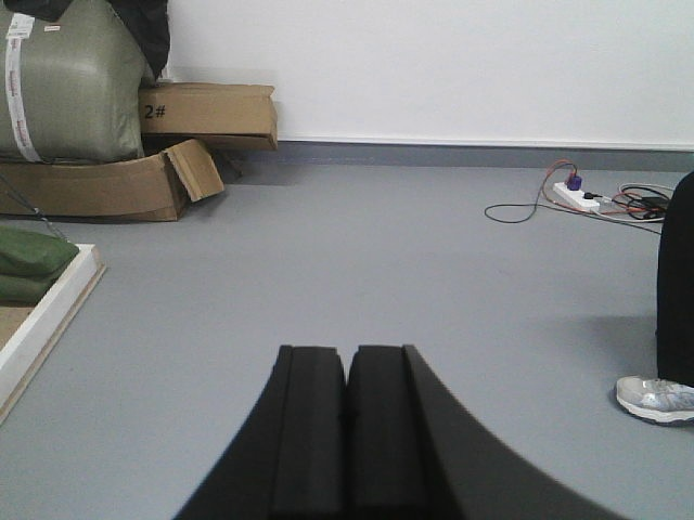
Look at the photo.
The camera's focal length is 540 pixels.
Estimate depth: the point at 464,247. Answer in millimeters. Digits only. 1878
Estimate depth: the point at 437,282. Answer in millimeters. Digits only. 1697
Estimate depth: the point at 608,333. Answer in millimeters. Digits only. 1511
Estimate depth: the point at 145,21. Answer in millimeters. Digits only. 1944
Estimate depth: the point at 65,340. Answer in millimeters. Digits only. 1436
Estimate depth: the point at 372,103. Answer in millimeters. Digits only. 2298
